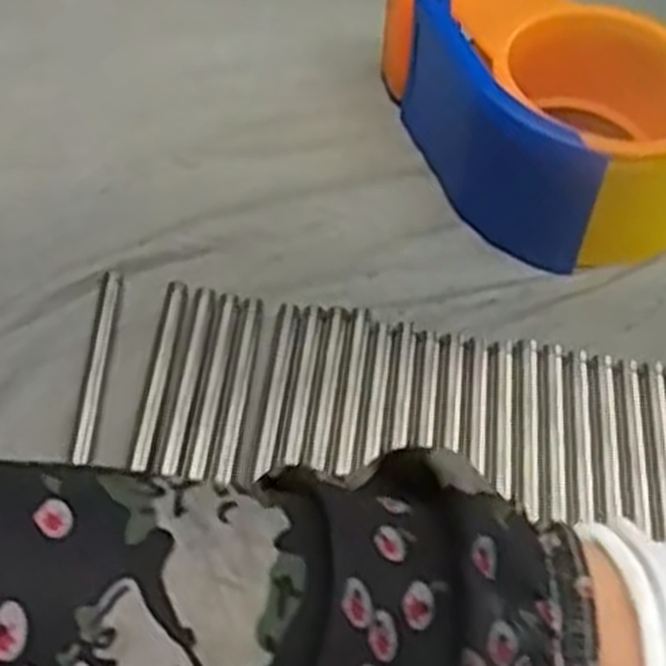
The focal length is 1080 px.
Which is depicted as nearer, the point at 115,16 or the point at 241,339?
the point at 241,339

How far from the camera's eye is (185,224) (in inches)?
15.71

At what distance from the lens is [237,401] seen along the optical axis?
13.72 inches

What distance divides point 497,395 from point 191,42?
0.748 ft

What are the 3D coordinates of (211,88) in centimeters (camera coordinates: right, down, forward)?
(-5.1, -10.3, 45.2)

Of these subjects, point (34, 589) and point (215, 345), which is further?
point (215, 345)

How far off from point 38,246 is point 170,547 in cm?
21.9

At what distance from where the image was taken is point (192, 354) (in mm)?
359

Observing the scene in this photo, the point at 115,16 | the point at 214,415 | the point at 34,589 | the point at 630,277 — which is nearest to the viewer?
the point at 34,589

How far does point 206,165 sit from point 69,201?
54mm

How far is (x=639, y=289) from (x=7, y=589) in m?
0.258

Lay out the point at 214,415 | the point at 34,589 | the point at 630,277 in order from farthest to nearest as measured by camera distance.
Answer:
1. the point at 630,277
2. the point at 214,415
3. the point at 34,589

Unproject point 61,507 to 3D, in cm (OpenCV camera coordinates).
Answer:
(-5.1, 3.3, 20.4)

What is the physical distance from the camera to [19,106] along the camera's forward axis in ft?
1.453

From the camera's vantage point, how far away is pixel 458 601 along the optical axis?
0.217m

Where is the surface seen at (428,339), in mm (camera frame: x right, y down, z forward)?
(32, 2, 362)

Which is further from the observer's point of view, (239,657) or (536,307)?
(536,307)

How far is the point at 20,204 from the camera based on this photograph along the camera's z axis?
1.347ft

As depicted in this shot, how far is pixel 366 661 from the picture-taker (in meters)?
0.207

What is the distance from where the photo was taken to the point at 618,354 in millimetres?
361

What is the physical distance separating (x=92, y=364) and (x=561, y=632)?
195mm

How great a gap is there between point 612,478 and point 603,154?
102mm

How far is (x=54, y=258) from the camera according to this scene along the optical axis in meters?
0.390
